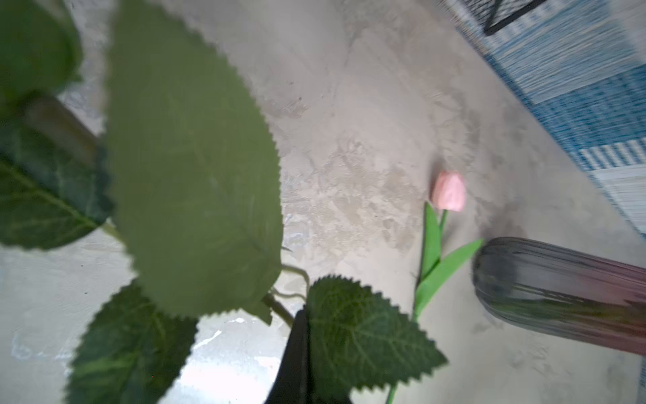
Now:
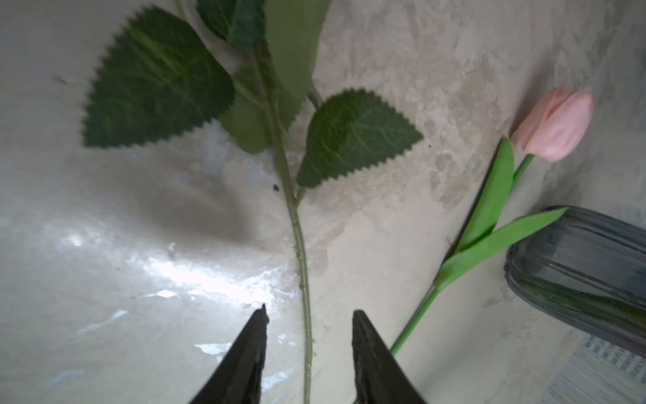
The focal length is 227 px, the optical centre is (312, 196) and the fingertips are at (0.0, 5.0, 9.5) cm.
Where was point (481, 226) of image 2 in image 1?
[430, 260]
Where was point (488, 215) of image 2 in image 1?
[433, 252]
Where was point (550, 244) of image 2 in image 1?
[509, 271]
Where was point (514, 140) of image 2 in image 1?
[433, 202]
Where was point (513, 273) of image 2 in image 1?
[484, 297]
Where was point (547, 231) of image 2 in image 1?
[495, 259]
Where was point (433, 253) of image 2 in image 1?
[404, 285]
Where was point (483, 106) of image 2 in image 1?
[403, 188]
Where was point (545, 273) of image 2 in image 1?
[514, 294]
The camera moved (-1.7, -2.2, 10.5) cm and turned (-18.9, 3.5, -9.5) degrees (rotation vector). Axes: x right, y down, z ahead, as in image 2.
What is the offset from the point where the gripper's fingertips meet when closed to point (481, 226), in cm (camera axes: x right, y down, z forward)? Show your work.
Match in image 1: (430, 260)
Lens distortion: small
With the camera's turn undone = (430, 260) rotated by (18.9, -3.5, 9.5) degrees = (403, 199)
Parallax in x = 403 - 481 = -78 px
Pixels from centre = 403 - 312 = 91 px
Depth = (focal length * move right - pixels from centre * move ahead) / parallax = (227 * (-1.7) - 91 * 10.5) / (-78) = (-385.9 - 955.5) / (-78) = -1341.4 / (-78) = 17.2 cm
Right of the camera: about 12.9 cm
Down from the camera: about 2.1 cm
Offset = (right, down, depth) - fingertips = (12.9, 2.1, 17.2) - (0.0, 5.0, 9.5) = (12.9, -2.9, 7.7) cm
Between the fingers? no
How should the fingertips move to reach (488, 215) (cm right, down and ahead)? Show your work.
Match in image 1: (433, 252)
Lens distortion: small
With the camera's turn undone = (433, 252) rotated by (18.9, -3.5, 9.5) degrees = (408, 193)
Parallax in x = 408 - 488 = -80 px
Pixels from centre = 408 - 312 = 96 px
Depth = (focal length * move right - pixels from centre * move ahead) / parallax = (227 * (-1.7) - 96 * 10.5) / (-80) = (-385.9 - 1008) / (-80) = -1393.9 / (-80) = 17.4 cm
Right of the camera = (x - centre x) * depth / focal length = (488 - 312) * 17.4 / 227 = 13.5 cm
Down from the camera = (y - centre y) * depth / focal length = (215 - 196) * 17.4 / 227 = 1.5 cm
Offset = (right, down, depth) - fingertips = (13.5, 1.5, 17.4) - (0.0, 5.0, 9.5) = (13.5, -3.5, 7.9) cm
Between the fingers? no
